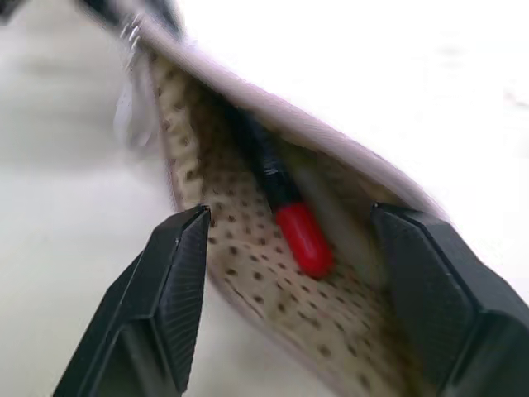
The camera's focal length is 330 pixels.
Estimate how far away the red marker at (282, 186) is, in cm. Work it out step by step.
Physical size ≈ 1.5 cm
Edges: (265, 196), (294, 181)
Apparent size = √((294 - 265)² + (196 - 181)²) = 33 px
Distance = focal length × physical size / apparent size = 330 × 1.5 / 33 = 15.0 cm
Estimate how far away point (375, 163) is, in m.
0.083
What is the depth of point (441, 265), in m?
0.064
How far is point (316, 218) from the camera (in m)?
0.153
